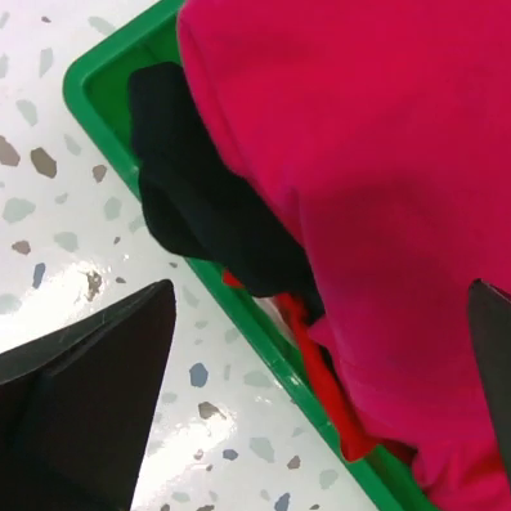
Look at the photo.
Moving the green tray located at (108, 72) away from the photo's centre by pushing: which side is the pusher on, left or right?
Right
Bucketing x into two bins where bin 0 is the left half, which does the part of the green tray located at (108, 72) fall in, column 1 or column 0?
Column 0
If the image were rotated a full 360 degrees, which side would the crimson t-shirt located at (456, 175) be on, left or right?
Right
